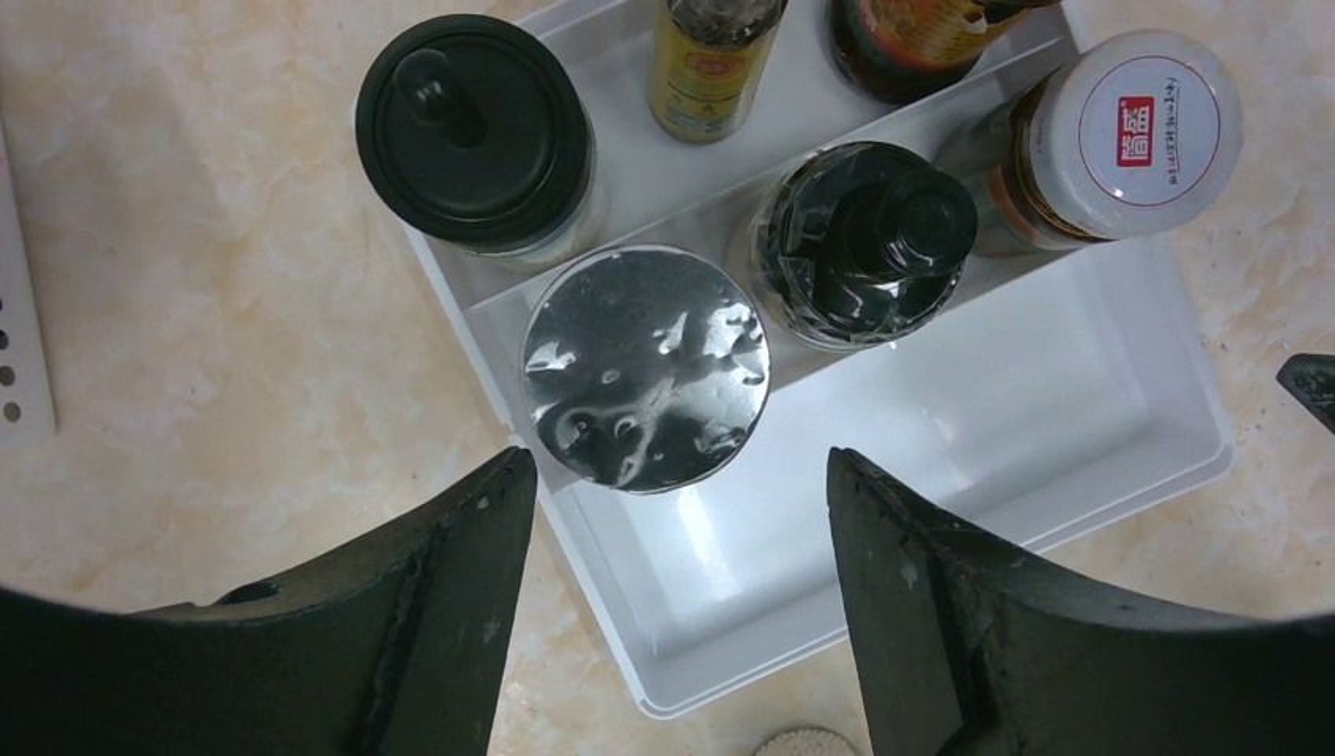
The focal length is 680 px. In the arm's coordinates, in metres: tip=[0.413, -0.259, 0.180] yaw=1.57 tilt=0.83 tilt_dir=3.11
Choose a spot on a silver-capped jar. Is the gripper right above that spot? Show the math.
Silver-capped jar: at (646, 366)
Where the gripper would land: (678, 464)
Offset right in the image ≈ -0.007 m
Offset up in the image ≈ 0.022 m
Image right, in the arm's axes = (cos(yaw), sin(yaw)) = (cos(1.57), sin(1.57)) = (0.001, 1.000)
Image up, in the arm's axes = (-sin(yaw), cos(yaw)) = (-1.000, 0.001)
Move = offset right × image right + offset up × image up = -0.007 × (0.001, 1.000) + 0.022 × (-1.000, 0.001) = (-0.022, -0.007) m
Goal = tip + move = (0.413, -0.259) + (-0.022, -0.007) = (0.391, -0.266) m
Distance to move = √((-0.022)² + (-0.007)²) = 0.023 m
Lined up (within 0.02 m)? 0.023 ≥ 0.02, so no
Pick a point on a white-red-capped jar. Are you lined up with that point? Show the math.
White-red-capped jar: at (1142, 134)
Where the gripper would land: (678, 464)
Offset right in the image ≈ 0.143 m
Offset up in the image ≈ 0.091 m
Image right, in the arm's axes = (cos(yaw), sin(yaw)) = (cos(1.57), sin(1.57)) = (0.001, 1.000)
Image up, in the arm's axes = (-sin(yaw), cos(yaw)) = (-1.000, 0.001)
Move = offset right × image right + offset up × image up = 0.143 × (0.001, 1.000) + 0.091 × (-1.000, 0.001) = (-0.091, 0.143) m
Goal = tip + move = (0.413, -0.259) + (-0.091, 0.143) = (0.322, -0.116) m
Distance to move = √((-0.091)² + 0.143²) = 0.169 m
Lined up (within 0.02 m)? 0.169 ≥ 0.02, so no
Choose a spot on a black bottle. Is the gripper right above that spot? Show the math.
Black bottle: at (874, 237)
Where the gripper would land: (678, 464)
Offset right in the image ≈ 0.048 m
Offset up in the image ≈ 0.053 m
Image right, in the arm's axes = (cos(yaw), sin(yaw)) = (cos(1.57), sin(1.57)) = (0.001, 1.000)
Image up, in the arm's axes = (-sin(yaw), cos(yaw)) = (-1.000, 0.001)
Move = offset right × image right + offset up × image up = 0.048 × (0.001, 1.000) + 0.053 × (-1.000, 0.001) = (-0.053, 0.048) m
Goal = tip + move = (0.413, -0.259) + (-0.053, 0.048) = (0.360, -0.211) m
Distance to move = √((-0.053)² + 0.048²) = 0.072 m
Lined up (within 0.02 m)? 0.072 ≥ 0.02, so no
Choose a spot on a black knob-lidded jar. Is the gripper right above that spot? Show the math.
Black knob-lidded jar: at (473, 129)
Where the gripper would land: (678, 464)
Offset right in the image ≈ -0.052 m
Offset up in the image ≈ 0.081 m
Image right, in the arm's axes = (cos(yaw), sin(yaw)) = (cos(1.57), sin(1.57)) = (0.001, 1.000)
Image up, in the arm's axes = (-sin(yaw), cos(yaw)) = (-1.000, 0.001)
Move = offset right × image right + offset up × image up = -0.052 × (0.001, 1.000) + 0.081 × (-1.000, 0.001) = (-0.081, -0.052) m
Goal = tip + move = (0.413, -0.259) + (-0.081, -0.052) = (0.332, -0.311) m
Distance to move = √((-0.081)² + (-0.052)²) = 0.096 m
Lined up (within 0.02 m)? 0.096 ≥ 0.02, so no
